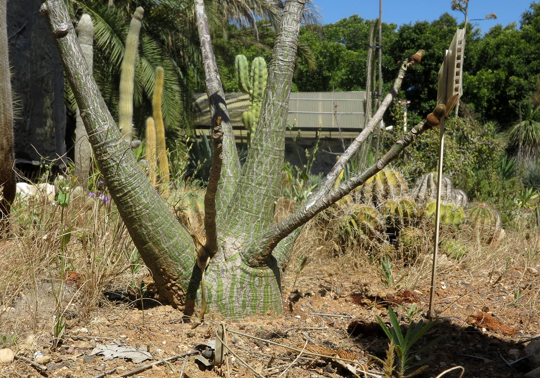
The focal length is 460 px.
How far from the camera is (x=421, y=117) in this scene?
20.8 meters

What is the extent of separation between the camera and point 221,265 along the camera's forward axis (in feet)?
8.95

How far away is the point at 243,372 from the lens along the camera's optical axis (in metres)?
2.17

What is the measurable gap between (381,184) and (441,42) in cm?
1802

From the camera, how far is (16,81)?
6.09 m

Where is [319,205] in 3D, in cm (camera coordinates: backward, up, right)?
(-254, -9, 27)

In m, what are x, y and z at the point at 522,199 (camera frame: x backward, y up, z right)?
(-9.13, -0.21, 4.97)

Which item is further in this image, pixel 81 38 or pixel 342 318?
pixel 81 38

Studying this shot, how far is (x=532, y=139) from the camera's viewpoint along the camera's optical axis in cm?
1805

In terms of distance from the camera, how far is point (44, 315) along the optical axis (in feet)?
8.15

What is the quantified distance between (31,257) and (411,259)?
10.6 feet

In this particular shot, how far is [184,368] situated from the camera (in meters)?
2.11

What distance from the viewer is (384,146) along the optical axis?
37.0 feet

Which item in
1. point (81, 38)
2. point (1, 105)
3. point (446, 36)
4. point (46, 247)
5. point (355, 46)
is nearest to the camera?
point (46, 247)

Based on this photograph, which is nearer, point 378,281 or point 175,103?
point 378,281

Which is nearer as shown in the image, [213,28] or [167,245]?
[167,245]

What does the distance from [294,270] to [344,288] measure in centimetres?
48

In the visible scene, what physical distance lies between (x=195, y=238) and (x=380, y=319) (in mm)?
1078

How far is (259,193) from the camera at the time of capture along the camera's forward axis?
2879 mm

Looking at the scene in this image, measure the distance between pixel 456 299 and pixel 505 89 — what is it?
64.0 ft

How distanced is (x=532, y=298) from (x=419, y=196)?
1886mm

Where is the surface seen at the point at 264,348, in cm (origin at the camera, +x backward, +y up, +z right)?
(-239, -82, -3)

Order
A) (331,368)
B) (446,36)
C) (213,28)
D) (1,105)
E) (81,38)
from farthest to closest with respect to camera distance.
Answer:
(446,36) → (213,28) → (81,38) → (1,105) → (331,368)
